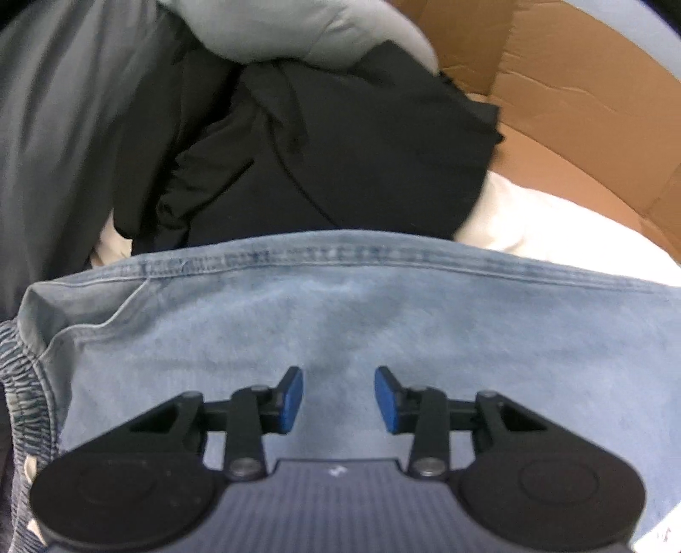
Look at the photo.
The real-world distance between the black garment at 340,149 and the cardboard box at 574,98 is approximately 33.3 cm.
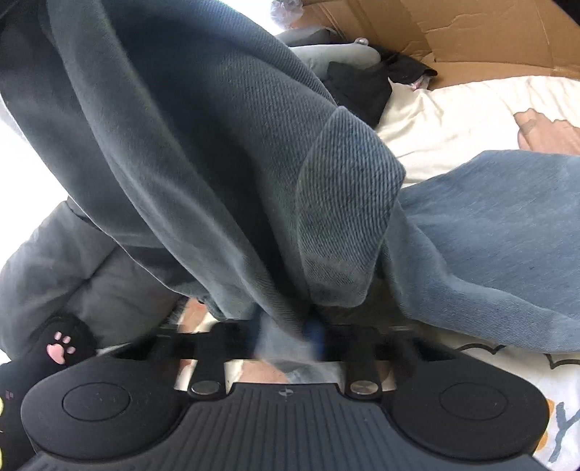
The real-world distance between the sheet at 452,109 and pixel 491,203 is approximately 20.0 cm.
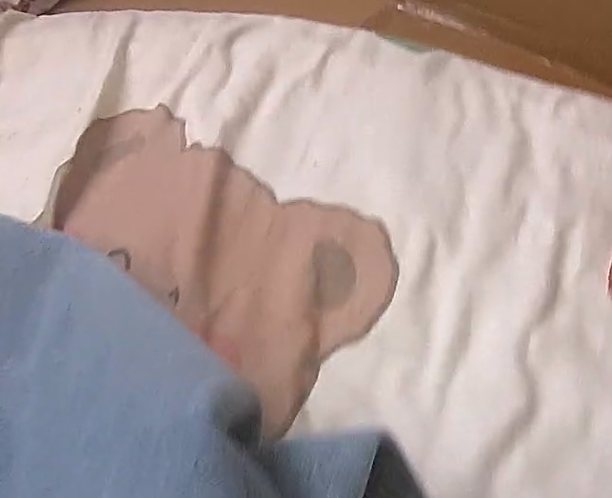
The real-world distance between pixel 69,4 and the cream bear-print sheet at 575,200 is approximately 45.6 cm.
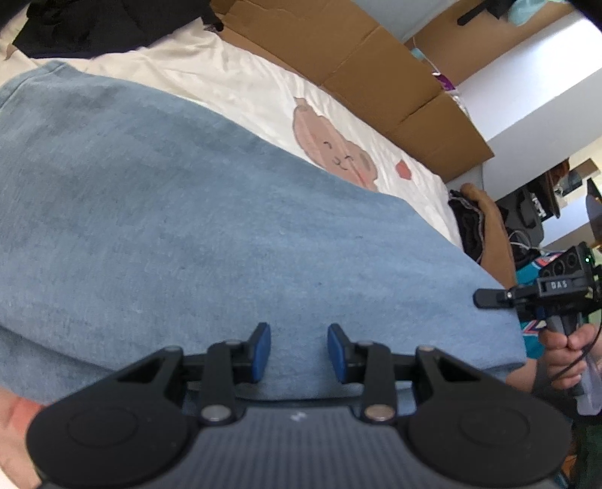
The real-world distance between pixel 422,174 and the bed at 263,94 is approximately 45.2 cm.
